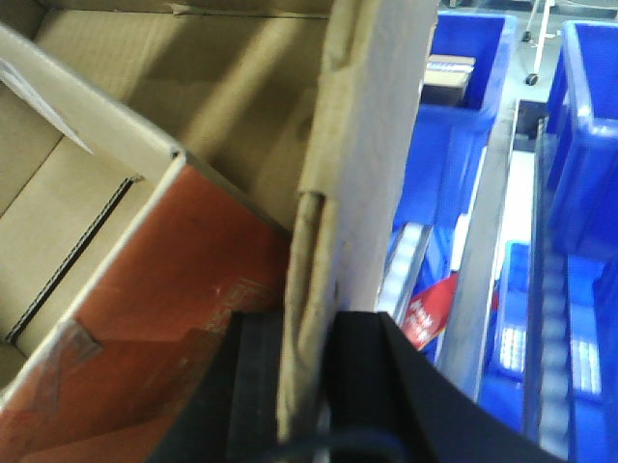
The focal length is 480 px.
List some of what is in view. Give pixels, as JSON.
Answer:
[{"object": "box", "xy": [372, 145]}]

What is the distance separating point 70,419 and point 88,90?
3.80 inches

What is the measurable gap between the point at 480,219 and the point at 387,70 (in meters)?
0.495

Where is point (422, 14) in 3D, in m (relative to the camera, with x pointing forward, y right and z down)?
(0.155, 0.037, -0.065)

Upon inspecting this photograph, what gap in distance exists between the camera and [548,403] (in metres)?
0.431

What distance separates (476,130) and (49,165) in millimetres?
412

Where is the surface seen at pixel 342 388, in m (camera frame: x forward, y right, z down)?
(0.085, 0.006, 0.031)

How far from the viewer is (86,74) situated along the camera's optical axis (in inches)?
14.33

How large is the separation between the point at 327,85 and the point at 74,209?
0.948ft

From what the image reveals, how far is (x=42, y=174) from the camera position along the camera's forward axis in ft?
1.130

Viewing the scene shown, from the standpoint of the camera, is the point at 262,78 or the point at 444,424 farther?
the point at 262,78

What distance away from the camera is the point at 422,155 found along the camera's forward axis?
0.565m

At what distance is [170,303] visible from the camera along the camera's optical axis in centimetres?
13.7

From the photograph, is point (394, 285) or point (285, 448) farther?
point (394, 285)

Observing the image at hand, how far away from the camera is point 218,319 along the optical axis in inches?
6.47

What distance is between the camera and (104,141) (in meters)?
0.215

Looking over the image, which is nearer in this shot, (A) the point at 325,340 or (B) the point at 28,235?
(A) the point at 325,340

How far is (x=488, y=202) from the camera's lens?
1.907ft
